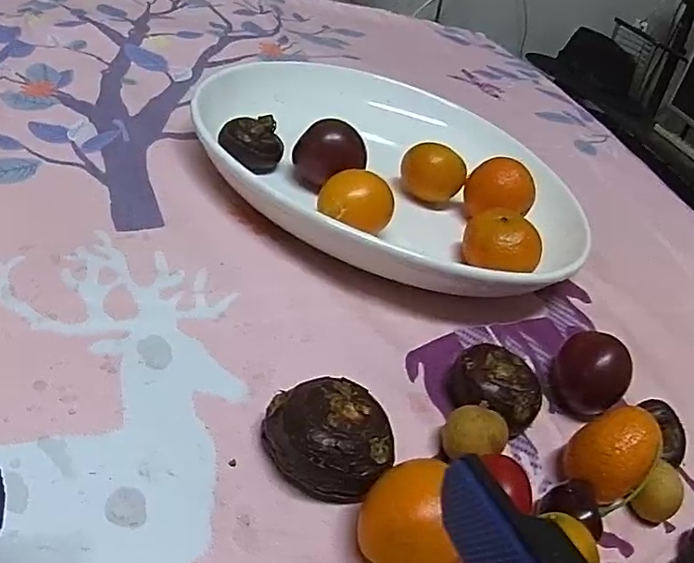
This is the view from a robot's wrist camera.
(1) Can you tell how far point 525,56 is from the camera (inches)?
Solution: Approx. 53.9 inches.
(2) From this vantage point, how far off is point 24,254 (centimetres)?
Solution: Approx. 22.1 centimetres.
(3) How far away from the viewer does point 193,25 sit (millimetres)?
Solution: Approx. 511 millimetres.
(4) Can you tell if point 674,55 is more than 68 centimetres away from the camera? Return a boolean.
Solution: True
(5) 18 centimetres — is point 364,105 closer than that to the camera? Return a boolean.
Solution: False
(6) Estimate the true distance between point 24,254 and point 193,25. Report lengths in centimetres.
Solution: Approx. 37.9 centimetres.
